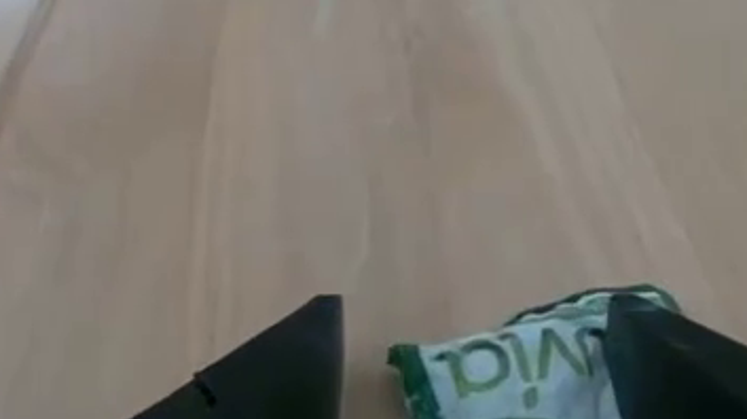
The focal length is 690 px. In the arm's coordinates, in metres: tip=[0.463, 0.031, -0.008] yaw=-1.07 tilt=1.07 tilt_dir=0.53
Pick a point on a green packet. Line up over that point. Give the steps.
Green packet: pixel (532, 413)
Spot straight below the gripper: (472, 321)
Offset right in the picture ≈ 0.008 m
Offset up in the picture ≈ -0.017 m
Picture right, in the arm's axes = (cos(yaw), sin(yaw)) = (cos(-1.07), sin(-1.07)) = (0.480, -0.877)
Picture up, in the arm's axes = (-sin(yaw), cos(yaw)) = (0.877, 0.480)
Move = offset right · picture right + offset up · picture up = 0.008 · (0.480, -0.877) + (-0.017) · (0.877, 0.480) = (-0.011, -0.015) m
Goal = tip + move = (0.463, 0.031) + (-0.011, -0.015) = (0.452, 0.016) m
Distance to move = √((-0.011)² + (-0.015)²) = 0.019 m
Already lined up (within 0.02 m)? 0.019 < 0.02, so yes
